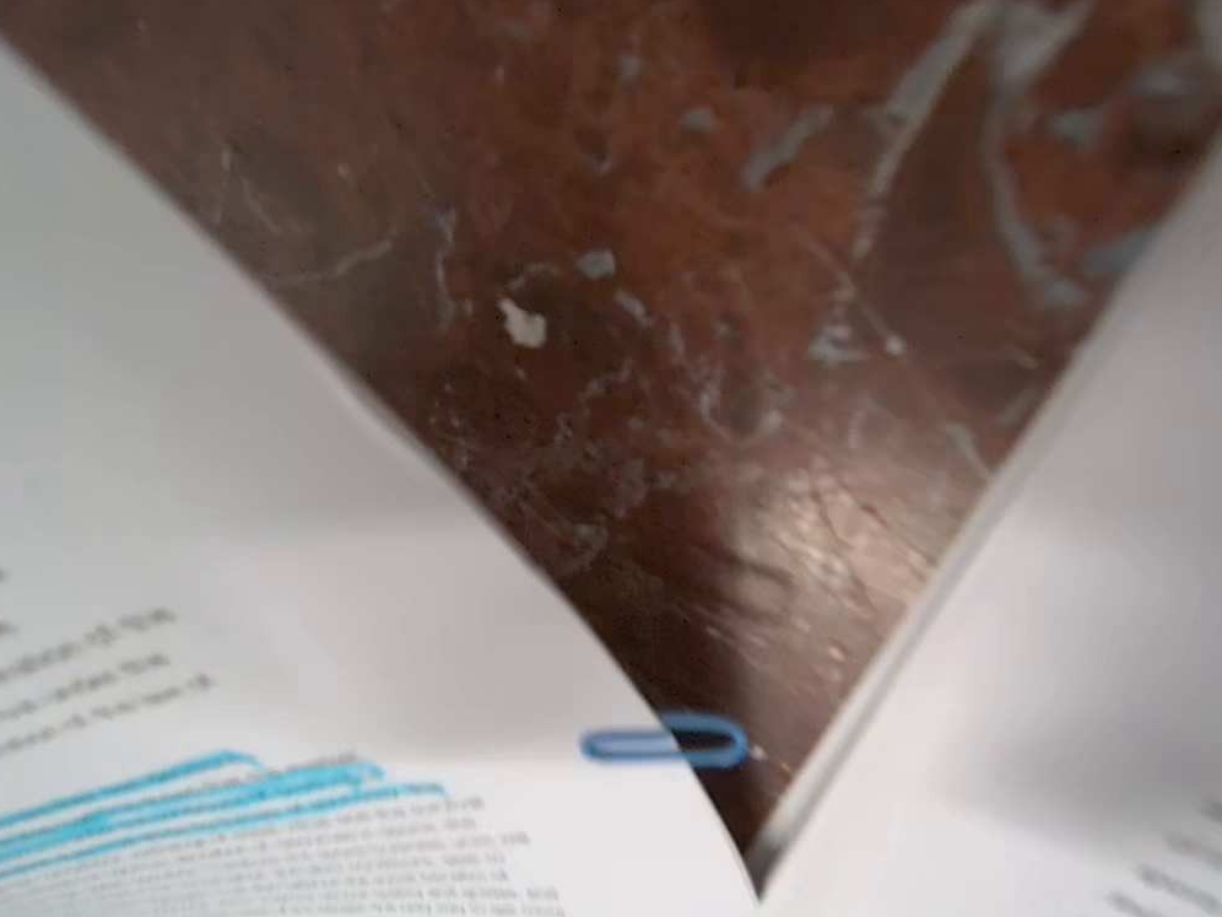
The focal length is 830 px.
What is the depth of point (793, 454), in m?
0.095
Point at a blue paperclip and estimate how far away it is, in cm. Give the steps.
Position in the image: (664, 746)
Opposite edges: (584, 735), (749, 743)
Size in the image = sqrt((749 - 584)**2 + (743 - 735)**2) = 165 px
Actual size ~ 2.6 cm
Depth = focal length * actual size / size in the image = 830 * 2.6 / 165 = 13.1 cm
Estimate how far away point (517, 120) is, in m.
0.088
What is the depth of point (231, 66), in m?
0.099
